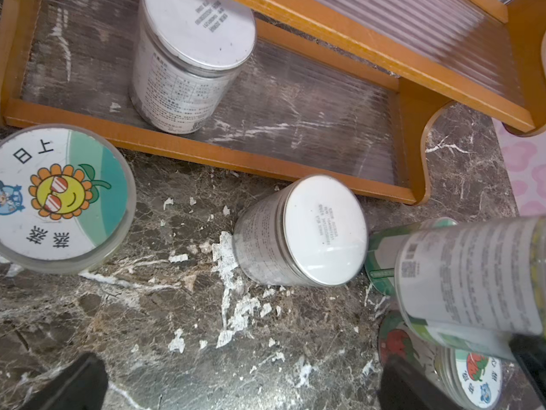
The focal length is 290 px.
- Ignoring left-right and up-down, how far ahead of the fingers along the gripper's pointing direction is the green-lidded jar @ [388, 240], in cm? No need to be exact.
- 23 cm
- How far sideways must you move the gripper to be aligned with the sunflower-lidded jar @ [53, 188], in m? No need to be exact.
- 0.11 m left
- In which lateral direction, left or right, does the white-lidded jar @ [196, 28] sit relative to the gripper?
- left
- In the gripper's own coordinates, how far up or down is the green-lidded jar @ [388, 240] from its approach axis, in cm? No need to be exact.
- 10 cm down
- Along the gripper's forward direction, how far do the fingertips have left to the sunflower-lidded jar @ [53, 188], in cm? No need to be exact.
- 9 cm
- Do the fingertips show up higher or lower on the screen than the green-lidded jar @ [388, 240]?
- lower
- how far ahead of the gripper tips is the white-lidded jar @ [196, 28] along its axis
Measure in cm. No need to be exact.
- 16 cm
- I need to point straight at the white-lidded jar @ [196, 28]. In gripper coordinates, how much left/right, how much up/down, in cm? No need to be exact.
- 3 cm left, 10 cm up
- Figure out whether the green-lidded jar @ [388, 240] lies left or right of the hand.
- right
